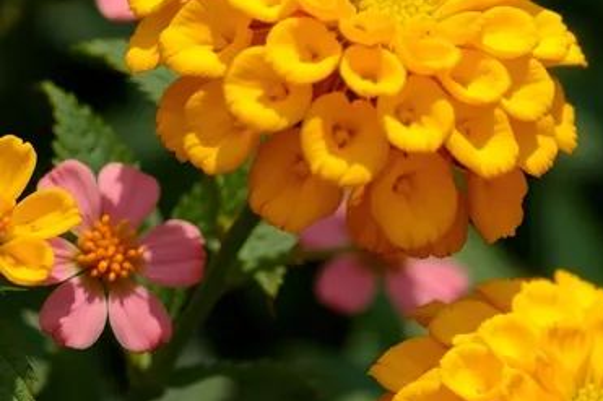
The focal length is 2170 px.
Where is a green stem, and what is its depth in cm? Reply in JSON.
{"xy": [156, 372], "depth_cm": 20.9}
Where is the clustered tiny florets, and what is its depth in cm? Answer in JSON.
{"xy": [360, 57], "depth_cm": 18.9}
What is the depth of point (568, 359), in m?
0.19
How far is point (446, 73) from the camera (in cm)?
19.0
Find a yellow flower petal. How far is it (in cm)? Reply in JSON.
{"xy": [288, 185], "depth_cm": 18.9}
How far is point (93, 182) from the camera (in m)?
0.21
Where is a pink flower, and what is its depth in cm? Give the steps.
Position in the image: (116, 260)
Endpoints: (119, 164), (121, 344)
Span in the image = √((121 - 119)² + (344 - 164)²) = 180 px
Actual span ≈ 1.7 cm
Depth = focal length · actual span / span in the image = 2170 · 1.7 / 180 = 20.5 cm
